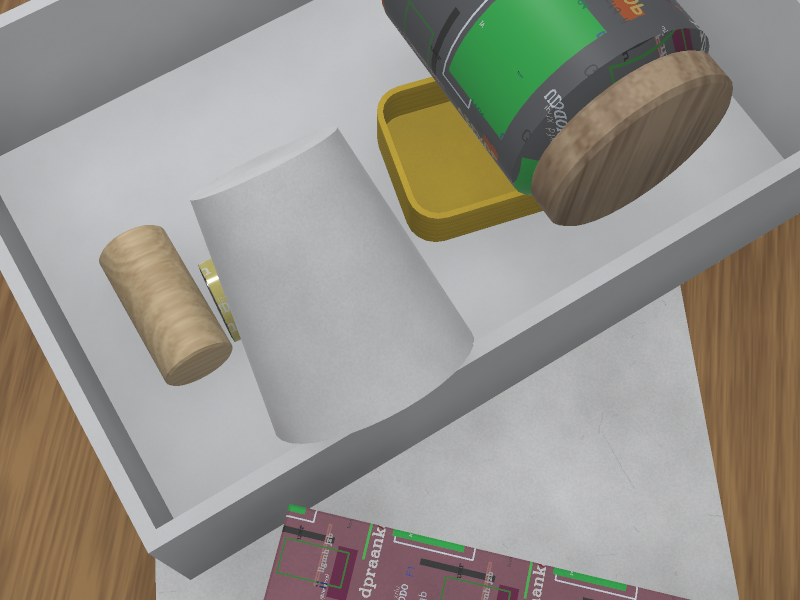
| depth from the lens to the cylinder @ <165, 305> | 39.8 cm |
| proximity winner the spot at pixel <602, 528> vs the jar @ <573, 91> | the jar @ <573, 91> |
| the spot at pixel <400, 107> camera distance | 45.0 cm |
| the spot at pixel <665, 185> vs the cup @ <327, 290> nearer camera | the cup @ <327, 290> |
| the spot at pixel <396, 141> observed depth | 45.2 cm |
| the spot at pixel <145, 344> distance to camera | 40.4 cm |
